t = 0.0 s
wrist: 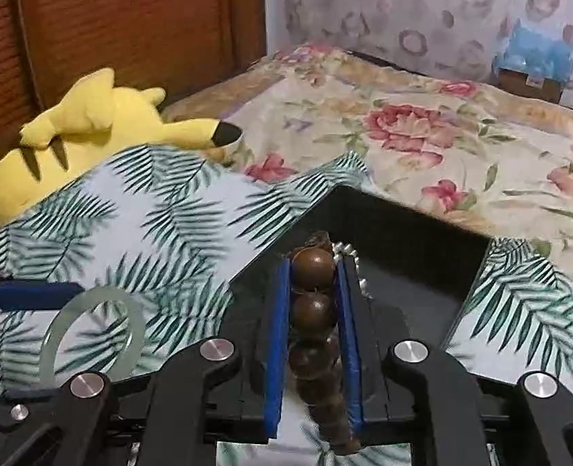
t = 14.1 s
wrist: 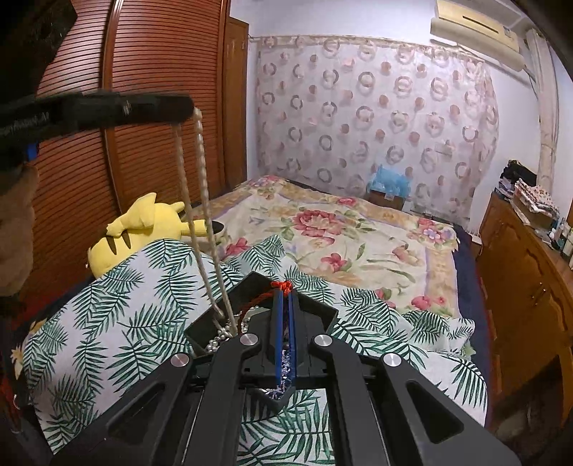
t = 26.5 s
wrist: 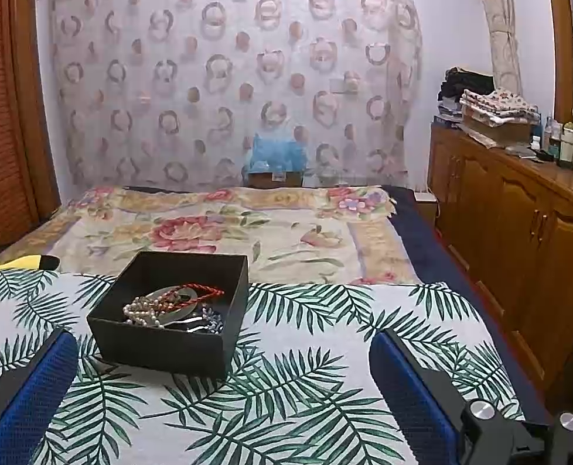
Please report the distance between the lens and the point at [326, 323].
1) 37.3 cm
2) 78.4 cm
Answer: 1
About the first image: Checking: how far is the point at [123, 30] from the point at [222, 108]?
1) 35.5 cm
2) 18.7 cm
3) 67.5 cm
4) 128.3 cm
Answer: 1
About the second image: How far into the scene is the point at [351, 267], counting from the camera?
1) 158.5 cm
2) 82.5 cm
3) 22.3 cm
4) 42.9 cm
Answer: 2
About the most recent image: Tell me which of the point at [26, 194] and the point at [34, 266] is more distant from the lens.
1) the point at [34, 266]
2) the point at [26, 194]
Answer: 2
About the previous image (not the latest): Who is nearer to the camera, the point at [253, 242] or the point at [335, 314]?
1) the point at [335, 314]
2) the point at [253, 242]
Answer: 1
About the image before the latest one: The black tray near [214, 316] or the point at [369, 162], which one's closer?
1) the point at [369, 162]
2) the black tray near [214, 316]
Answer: 2
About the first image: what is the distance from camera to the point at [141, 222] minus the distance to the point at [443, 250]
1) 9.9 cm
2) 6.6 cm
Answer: 1
